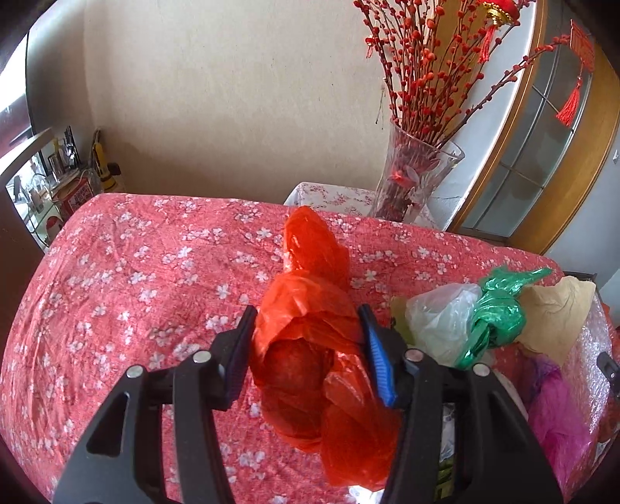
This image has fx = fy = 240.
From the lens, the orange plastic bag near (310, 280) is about 11 cm away.
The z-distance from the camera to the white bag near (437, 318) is 12 cm.
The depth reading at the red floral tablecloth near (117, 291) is 12 cm.
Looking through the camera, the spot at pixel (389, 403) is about 6 cm away.
